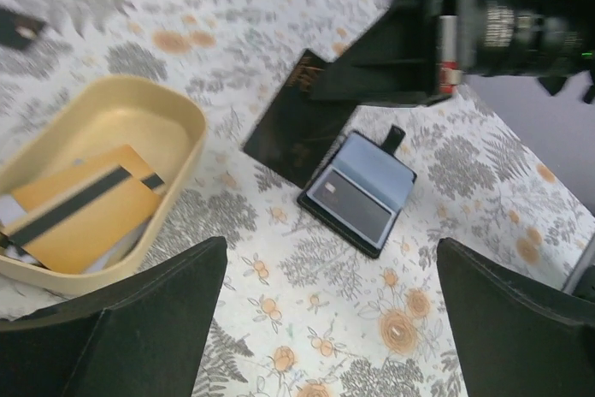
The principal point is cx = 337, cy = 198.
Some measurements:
Query: Estimate where the credit card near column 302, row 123 is relative to the camera in 3D, returning x, y, z in centimeters with axes x forward, y left, z up.
Result: (25.1, 2.4, 5.1)
